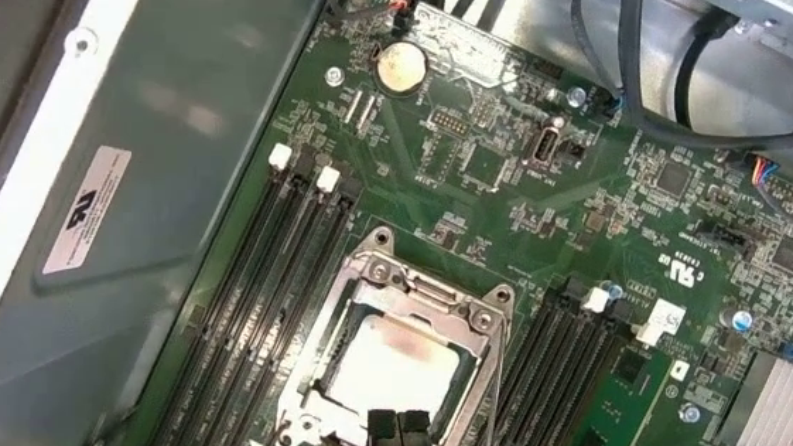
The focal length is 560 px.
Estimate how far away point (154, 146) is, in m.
0.142
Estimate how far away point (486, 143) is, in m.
0.233
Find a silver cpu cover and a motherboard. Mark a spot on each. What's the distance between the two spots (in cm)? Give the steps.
Silver cpu cover: pixel (399, 340), depth ≈ 22.5 cm
Motherboard: pixel (451, 239), depth ≈ 23.3 cm
Offset in the image plane ≈ 4.6 cm
Depth offset = 23.3 - 22.5 = 0.8 cm
Straight-line distance = √(offset in the image plane² + depth offset²) = √(4.6² + 0.8²) = 4.7 cm
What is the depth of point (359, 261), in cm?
23.1
